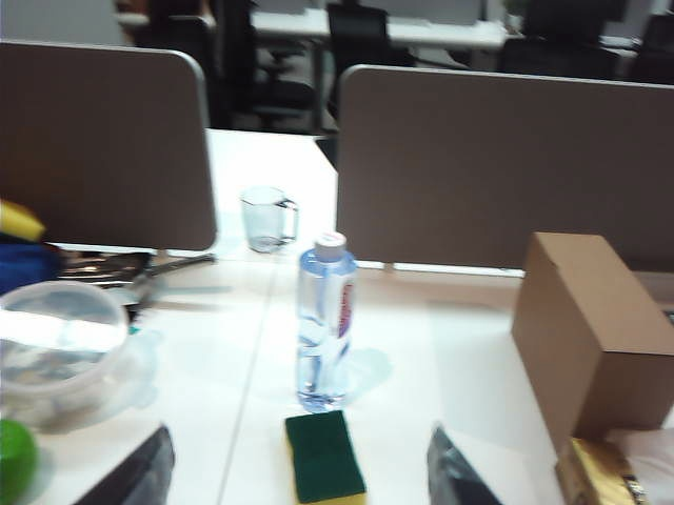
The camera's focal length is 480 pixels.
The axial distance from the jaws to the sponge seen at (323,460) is 0.27 m.
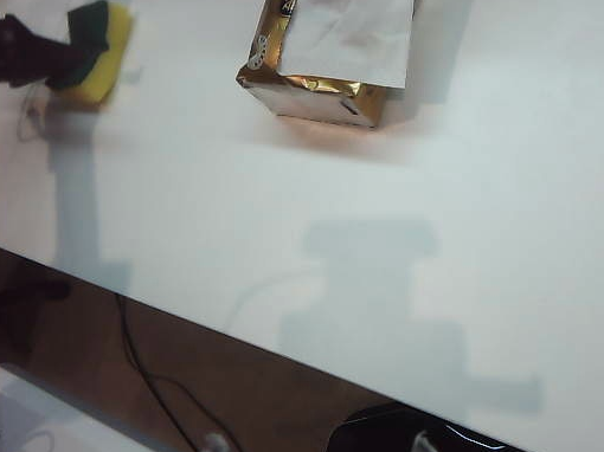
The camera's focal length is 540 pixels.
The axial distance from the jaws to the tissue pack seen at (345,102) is 0.29 m.
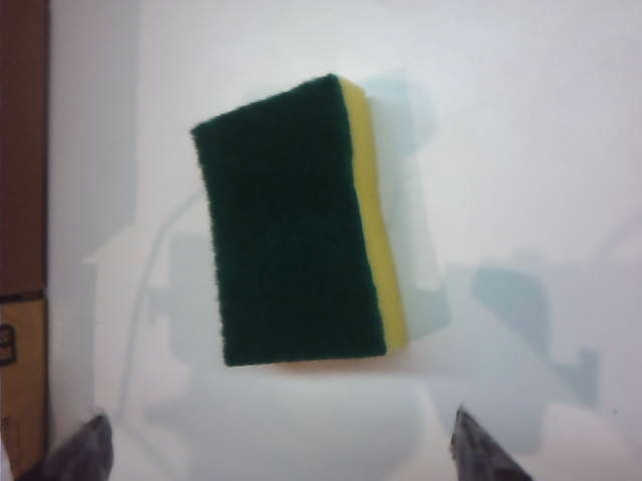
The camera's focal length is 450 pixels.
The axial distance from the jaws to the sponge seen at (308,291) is 0.08 m.
